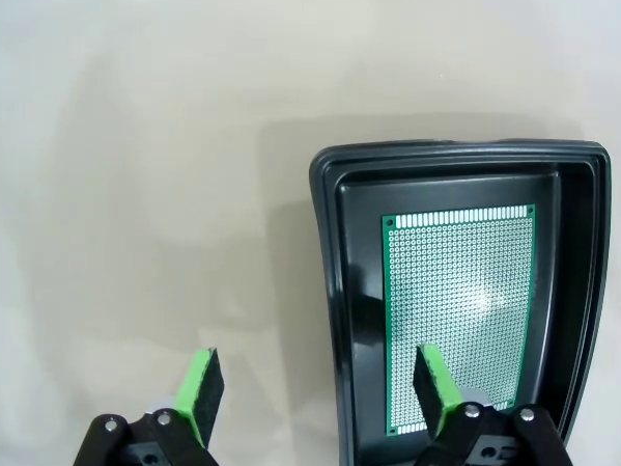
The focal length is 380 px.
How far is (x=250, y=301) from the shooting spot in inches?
6.37

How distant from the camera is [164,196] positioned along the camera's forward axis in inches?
5.95

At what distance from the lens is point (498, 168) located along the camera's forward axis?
149 mm

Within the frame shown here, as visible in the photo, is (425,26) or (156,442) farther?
(425,26)

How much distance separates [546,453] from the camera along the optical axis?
0.229 ft

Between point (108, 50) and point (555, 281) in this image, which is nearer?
point (108, 50)

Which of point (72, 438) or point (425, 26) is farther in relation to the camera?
point (72, 438)

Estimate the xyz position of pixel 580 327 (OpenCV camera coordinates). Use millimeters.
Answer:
(136, 47, 150)

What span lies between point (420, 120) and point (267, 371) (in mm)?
134

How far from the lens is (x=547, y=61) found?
5.89 inches

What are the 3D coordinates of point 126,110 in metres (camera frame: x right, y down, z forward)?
(-0.080, -0.053, 0.143)

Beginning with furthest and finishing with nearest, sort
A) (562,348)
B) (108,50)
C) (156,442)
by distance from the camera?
(562,348) > (108,50) > (156,442)

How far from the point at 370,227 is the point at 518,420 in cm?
9.7

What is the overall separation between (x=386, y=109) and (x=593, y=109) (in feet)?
0.408

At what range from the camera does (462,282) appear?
16.6 centimetres

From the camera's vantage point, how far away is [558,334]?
0.166 metres

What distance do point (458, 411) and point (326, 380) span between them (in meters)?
0.087

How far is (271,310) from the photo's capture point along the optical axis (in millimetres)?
163

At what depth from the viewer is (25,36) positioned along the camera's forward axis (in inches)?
5.13

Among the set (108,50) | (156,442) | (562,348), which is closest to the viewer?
(156,442)

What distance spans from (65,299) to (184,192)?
0.276 ft

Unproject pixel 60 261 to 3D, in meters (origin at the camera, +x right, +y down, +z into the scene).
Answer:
(-0.121, 0.013, 0.152)

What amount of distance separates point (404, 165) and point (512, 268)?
8.7cm
